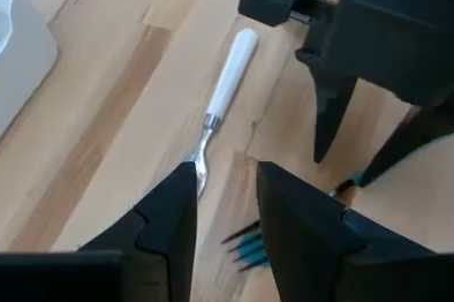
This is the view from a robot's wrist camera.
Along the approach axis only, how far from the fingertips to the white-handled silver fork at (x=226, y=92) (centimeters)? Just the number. 17.9
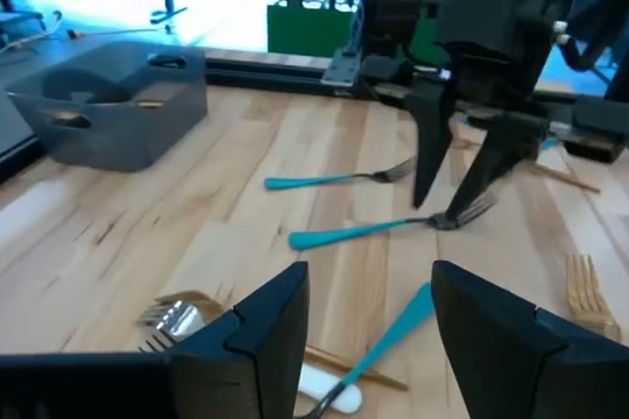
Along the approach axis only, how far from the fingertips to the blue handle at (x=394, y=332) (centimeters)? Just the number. 12.7
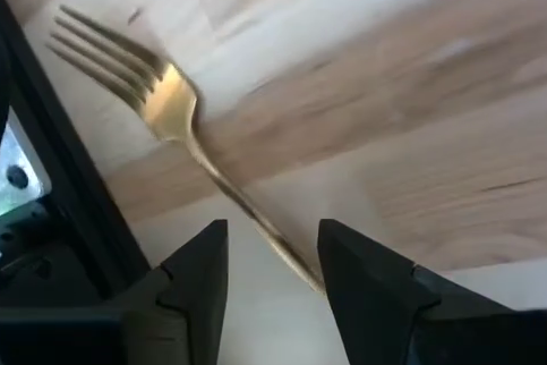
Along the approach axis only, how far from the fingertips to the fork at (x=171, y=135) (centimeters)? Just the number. 3.6
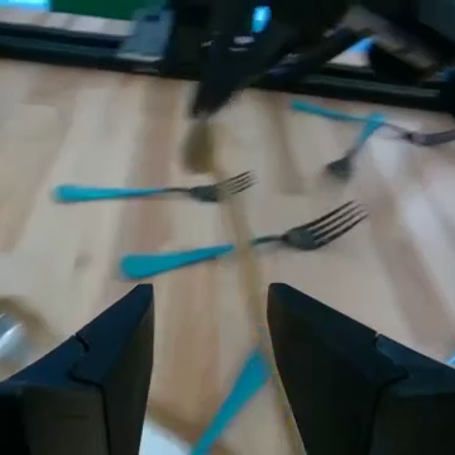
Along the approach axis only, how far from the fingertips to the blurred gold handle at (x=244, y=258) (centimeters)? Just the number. 19.8
